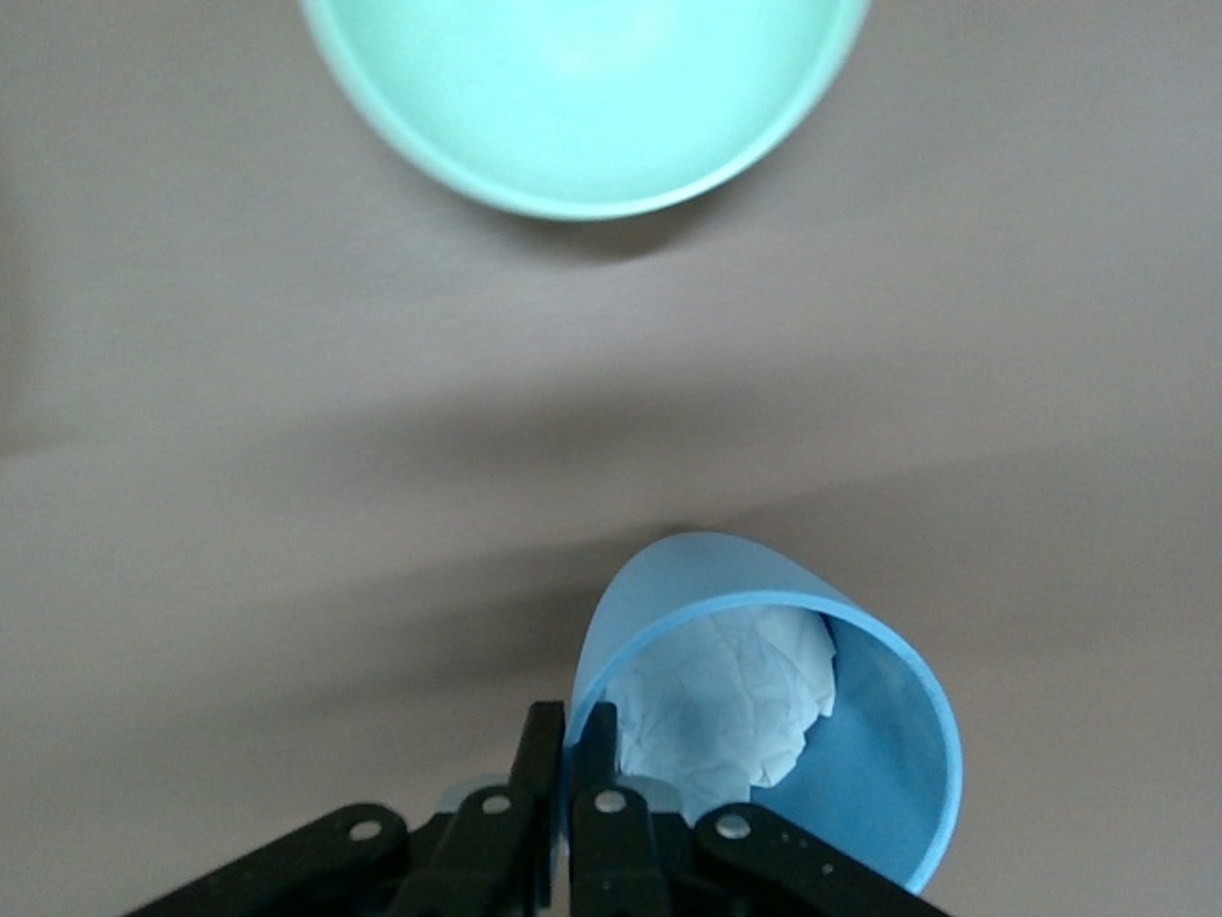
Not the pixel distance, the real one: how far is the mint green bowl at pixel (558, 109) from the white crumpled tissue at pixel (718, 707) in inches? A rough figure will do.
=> about 7 inches
